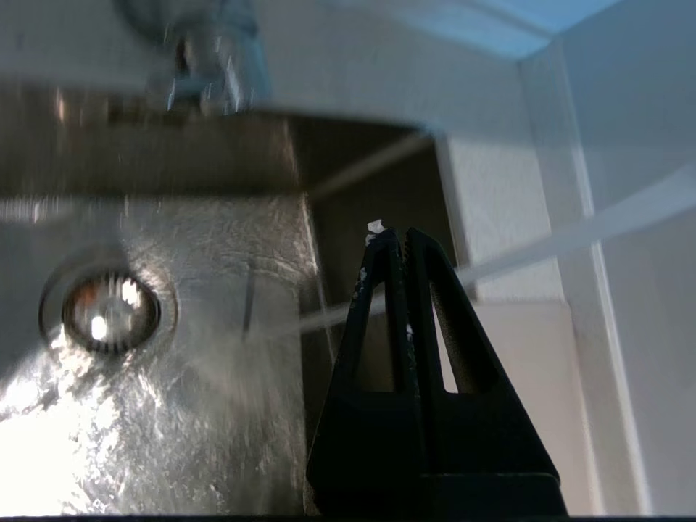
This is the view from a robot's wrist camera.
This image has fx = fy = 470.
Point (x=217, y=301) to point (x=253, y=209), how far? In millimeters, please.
116 mm.

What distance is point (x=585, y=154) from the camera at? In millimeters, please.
506 mm.

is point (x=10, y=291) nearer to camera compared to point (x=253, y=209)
Yes.

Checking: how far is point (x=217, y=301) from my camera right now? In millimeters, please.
537 mm.

